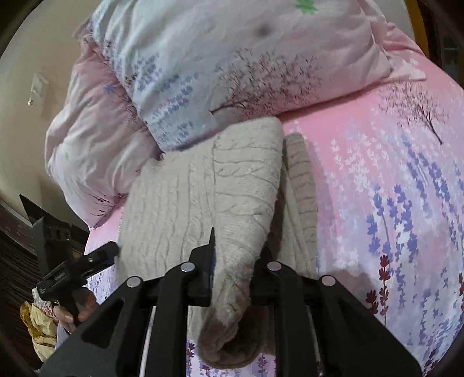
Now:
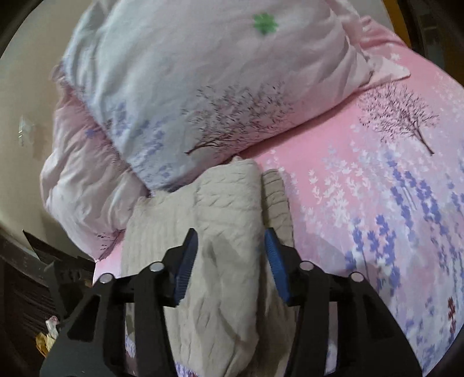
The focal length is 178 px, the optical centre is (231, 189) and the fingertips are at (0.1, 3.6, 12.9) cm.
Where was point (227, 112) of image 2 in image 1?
[260, 75]
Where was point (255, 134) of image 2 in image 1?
[283, 102]
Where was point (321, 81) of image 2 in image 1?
[348, 65]
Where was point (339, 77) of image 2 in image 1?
[363, 65]
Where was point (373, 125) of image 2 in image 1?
[390, 111]
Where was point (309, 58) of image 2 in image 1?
[340, 43]
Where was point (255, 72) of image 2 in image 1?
[291, 45]
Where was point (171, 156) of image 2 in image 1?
[195, 113]
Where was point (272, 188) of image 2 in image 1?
[297, 148]
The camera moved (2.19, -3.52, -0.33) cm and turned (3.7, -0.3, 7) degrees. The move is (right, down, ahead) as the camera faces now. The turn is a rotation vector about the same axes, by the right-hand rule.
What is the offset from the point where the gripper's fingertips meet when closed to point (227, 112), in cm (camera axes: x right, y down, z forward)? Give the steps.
Same point in image 1: (260, 75)
Lens distortion: too large to triangulate
Depth by eye: about 17.4 cm
Right of the camera: about -0.4 cm
Down from the camera: about -8.1 cm
Offset = (right, down, depth) - fingertips = (-0.4, -8.1, 17.4) - (0.1, 3.6, 12.9) = (-0.5, -11.7, 4.5) cm
Between the fingers? no
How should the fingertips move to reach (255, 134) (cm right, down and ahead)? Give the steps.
Same point in image 1: (283, 102)
Lens distortion: too large to triangulate
Depth by eye: about 19.7 cm
Right of the camera: about 2.8 cm
Down from the camera: about -6.3 cm
Offset = (right, down, depth) - fingertips = (2.8, -6.3, 19.7) - (0.1, 3.6, 12.9) = (2.7, -9.9, 6.8) cm
Between the fingers? no
